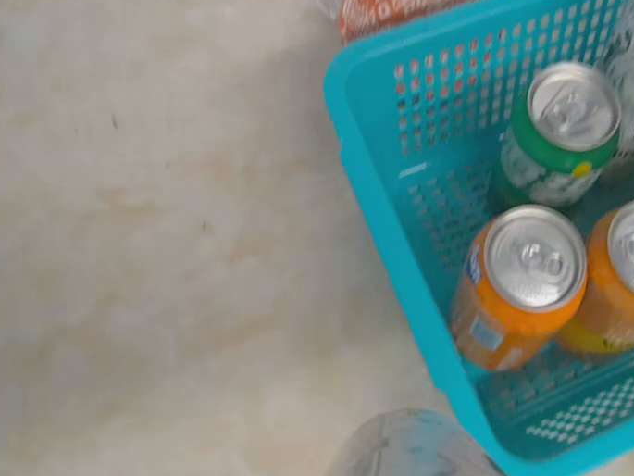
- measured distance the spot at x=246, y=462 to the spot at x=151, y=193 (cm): 19.2
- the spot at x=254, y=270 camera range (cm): 44.2
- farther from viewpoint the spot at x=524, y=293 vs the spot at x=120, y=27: spot at x=120, y=27
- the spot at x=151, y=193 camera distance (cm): 47.0
